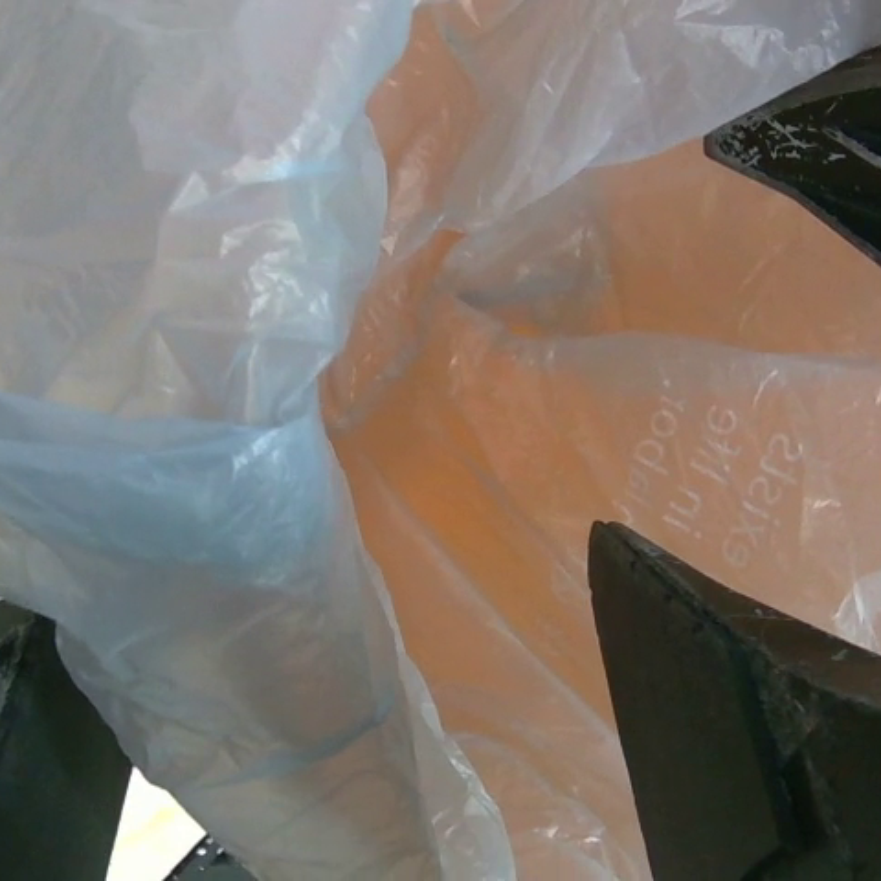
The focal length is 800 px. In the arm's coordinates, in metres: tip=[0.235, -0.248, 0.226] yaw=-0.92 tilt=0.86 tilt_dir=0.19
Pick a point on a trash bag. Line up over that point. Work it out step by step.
Trash bag: at (151, 256)
Where the gripper would land: (143, 430)
Error right in the picture: about -0.048 m
Error up in the picture: about 0.047 m
Picture right, in the arm's axes = (cos(yaw), sin(yaw)) = (cos(-0.92), sin(-0.92)) = (0.606, -0.796)
Picture up, in the arm's axes = (-sin(yaw), cos(yaw)) = (0.796, 0.606)
Move = error right * picture right + error up * picture up = -0.048 * (0.606, -0.796) + 0.047 * (0.796, 0.606) = (0.008, 0.067) m
Target = tip + move = (0.235, -0.248) + (0.008, 0.067) = (0.243, -0.181) m
Length of the move = sqrt(0.008^2 + 0.067^2) = 0.067 m
Already lined up (within 0.02 m)? 0.067 >= 0.02, so no
